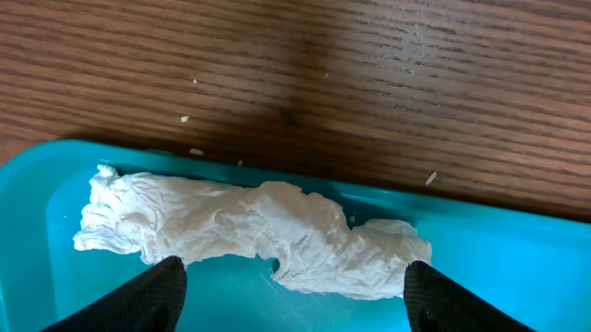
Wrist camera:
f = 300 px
Input: Tell me which of the spot at (76, 271) and the spot at (102, 119) sits nearer to the lens. Tell me briefly.
Output: I'd say the spot at (102, 119).
Input: I'd like the distance from the camera to the spot at (541, 302). (Unit: centimetres) Tell me briefly.
Output: Depth: 13.0 cm.
Input: What's the camera depth reading for the spot at (331, 57)? (Unit: centimetres) Tell me briefly.
Output: It's about 11.0 cm away.
Input: What distance is the spot at (190, 49) from the camera at? (Unit: centimetres) Tell me briefly.
Output: Its depth is about 11.3 cm.
Input: Check whether the distance from the camera to the spot at (71, 113) is below 5 cm. Write 1 for yes and 0 for no.
Output: 0
Input: Quick one: depth of the spot at (66, 176)? (Unit: centimetres) Tell me briefly.
Output: 12.9 cm, roughly.
Input: Checking: how far is the spot at (76, 271) from the spot at (190, 49)? (Unit: centimetres) Tell me briefly.
Output: 12.3 cm
